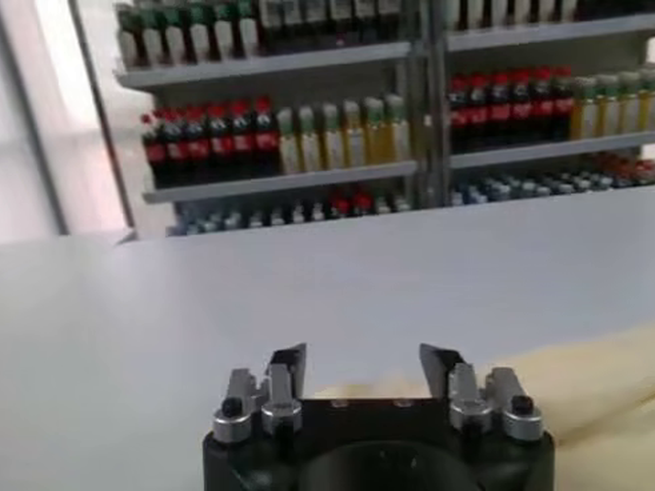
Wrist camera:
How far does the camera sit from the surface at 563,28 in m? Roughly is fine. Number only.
1.3
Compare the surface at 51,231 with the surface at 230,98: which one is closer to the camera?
surface at 230,98
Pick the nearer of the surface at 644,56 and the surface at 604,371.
surface at 604,371
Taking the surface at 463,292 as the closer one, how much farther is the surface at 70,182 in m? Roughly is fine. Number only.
1.7
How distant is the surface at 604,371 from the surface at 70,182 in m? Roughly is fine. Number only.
2.3
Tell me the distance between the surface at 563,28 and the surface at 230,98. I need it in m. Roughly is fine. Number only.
1.1
